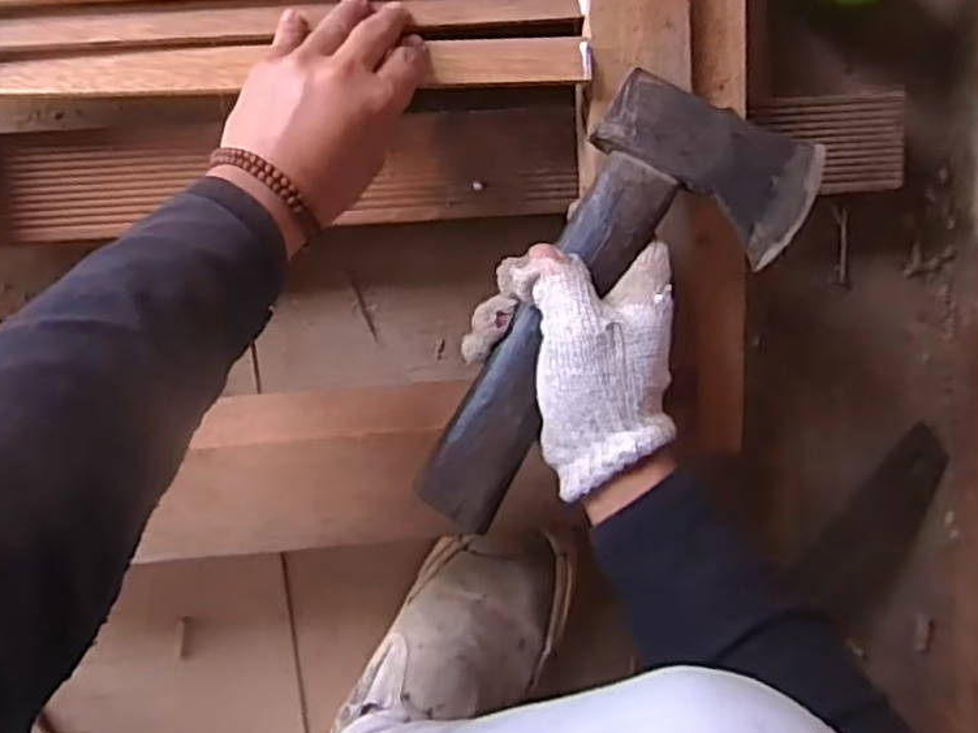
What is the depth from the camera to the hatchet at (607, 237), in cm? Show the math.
Edges: (702, 97), (482, 533)
True span parallel to the image plane ≈ 26.4 cm
Apparent span = √((702 - 482)² + (533 - 97)²) = 488 px
Focal length ≈ 800 px
Depth = focal length × true span / apparent span = 800 × 26.4 / 488 = 43.3 cm
